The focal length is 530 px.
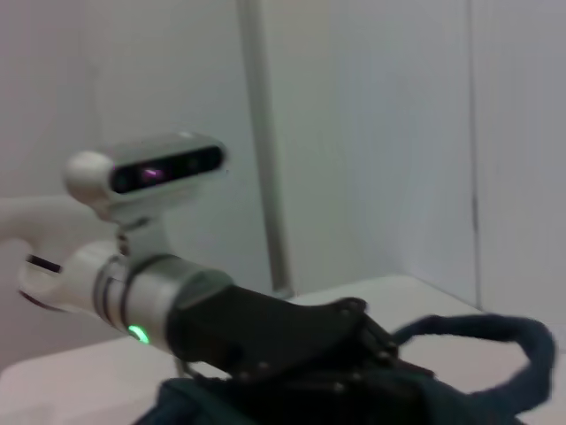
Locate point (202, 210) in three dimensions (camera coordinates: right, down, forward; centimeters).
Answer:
(-18.7, -0.9, 115.5)

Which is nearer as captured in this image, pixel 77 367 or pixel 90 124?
pixel 77 367

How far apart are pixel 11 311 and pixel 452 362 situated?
1006 mm

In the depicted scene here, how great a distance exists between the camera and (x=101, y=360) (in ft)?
2.188

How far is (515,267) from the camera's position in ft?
1.907

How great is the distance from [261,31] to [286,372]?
990 mm

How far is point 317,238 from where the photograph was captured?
1.044m

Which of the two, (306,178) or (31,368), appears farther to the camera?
(306,178)

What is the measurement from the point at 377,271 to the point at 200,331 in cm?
63.3

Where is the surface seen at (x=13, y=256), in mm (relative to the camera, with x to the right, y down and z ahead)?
(-598, 91, 1175)

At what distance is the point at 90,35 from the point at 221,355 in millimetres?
1019

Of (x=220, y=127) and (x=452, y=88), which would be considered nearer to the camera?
(x=452, y=88)

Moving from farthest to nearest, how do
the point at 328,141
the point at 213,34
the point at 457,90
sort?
the point at 213,34, the point at 328,141, the point at 457,90

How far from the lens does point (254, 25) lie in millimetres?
1121

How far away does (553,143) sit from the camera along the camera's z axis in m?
0.492

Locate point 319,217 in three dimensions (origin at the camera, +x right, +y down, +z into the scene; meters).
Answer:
(0.058, 0.005, 1.011)

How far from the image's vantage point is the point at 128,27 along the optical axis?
1.110 m

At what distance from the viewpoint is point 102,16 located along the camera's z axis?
1095 mm

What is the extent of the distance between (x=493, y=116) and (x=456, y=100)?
56 mm

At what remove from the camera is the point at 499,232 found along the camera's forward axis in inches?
23.17

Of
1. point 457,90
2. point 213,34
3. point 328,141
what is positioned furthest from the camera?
point 213,34

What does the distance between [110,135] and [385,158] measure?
2.086 feet

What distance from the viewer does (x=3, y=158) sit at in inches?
43.88
